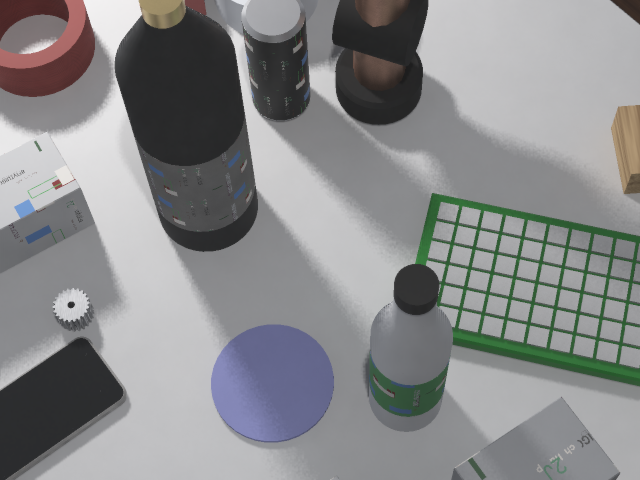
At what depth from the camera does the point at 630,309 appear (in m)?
1.09

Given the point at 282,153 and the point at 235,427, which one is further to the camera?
the point at 282,153

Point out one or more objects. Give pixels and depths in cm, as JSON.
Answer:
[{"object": "bottle", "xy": [409, 352], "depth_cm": 93.0}]

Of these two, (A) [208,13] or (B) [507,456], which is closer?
(B) [507,456]

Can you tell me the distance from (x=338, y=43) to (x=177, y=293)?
25.2 centimetres

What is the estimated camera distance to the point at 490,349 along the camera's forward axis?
3.573ft

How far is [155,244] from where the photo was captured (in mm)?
1149

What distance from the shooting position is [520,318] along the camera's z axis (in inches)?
43.01

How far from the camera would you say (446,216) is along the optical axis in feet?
3.72

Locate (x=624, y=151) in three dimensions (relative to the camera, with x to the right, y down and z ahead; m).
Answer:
(0.263, -0.076, 1.143)

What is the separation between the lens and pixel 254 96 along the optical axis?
118.0cm

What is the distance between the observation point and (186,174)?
3.337ft

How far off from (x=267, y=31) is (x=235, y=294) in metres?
0.22

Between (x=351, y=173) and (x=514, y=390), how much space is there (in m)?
0.24

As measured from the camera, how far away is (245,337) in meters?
1.11

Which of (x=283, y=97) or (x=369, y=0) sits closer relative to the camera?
(x=369, y=0)

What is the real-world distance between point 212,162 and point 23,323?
0.24m

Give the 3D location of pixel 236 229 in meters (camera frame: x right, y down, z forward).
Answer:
(-0.071, -0.009, 1.128)
